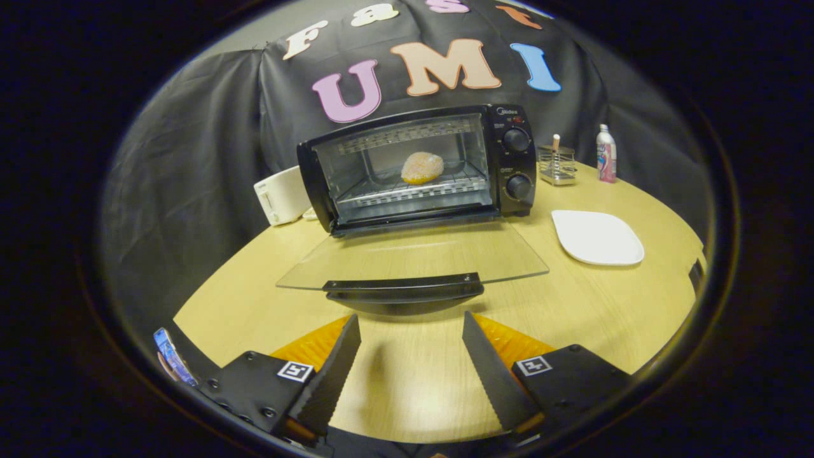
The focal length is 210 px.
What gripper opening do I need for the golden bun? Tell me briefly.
Edge to edge, the golden bun spans 6.8 centimetres.
